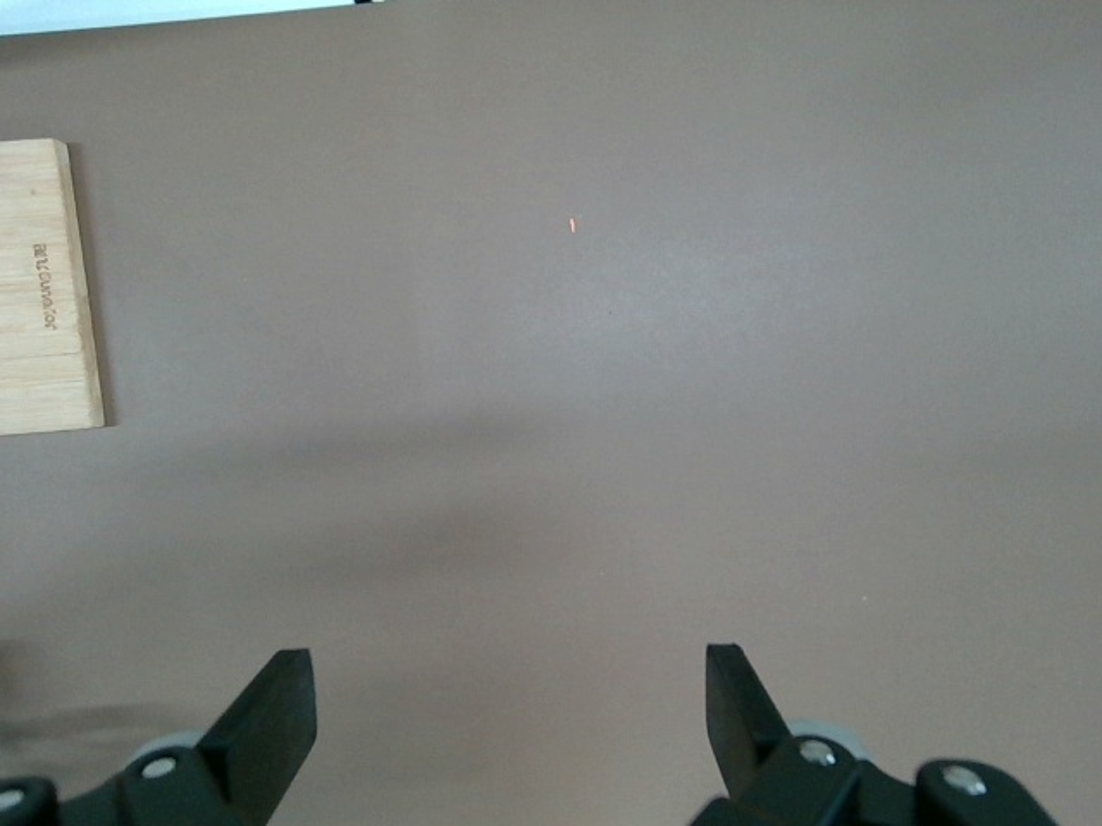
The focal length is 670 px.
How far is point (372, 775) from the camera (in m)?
0.601
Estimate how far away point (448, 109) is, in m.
0.549
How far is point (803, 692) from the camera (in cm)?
59.5
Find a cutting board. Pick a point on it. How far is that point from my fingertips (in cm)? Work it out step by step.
Where the fingertips would meet: pixel (511, 658), depth ≈ 16.4 cm
Cutting board: pixel (47, 348), depth ≈ 54.9 cm
Ahead = object depth - fingertip depth = 54.9 - 16.4 = 38.5 cm
Right of the fingertips ≈ -41.2 cm
Down from the fingertips ≈ -11.6 cm
Total distance = sqrt(ahead^2 + right^2 + down^2) = sqrt(38.5^2 + (-41.2)^2 + (-11.6)^2) = 57.6 cm
